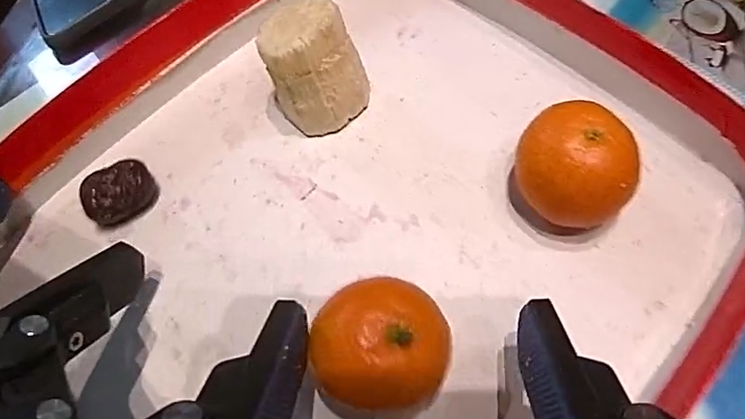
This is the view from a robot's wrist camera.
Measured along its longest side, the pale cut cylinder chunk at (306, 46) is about 4.4 cm.
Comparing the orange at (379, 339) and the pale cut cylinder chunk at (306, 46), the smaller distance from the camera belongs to the orange.
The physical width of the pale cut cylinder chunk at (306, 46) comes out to 2.8 cm.
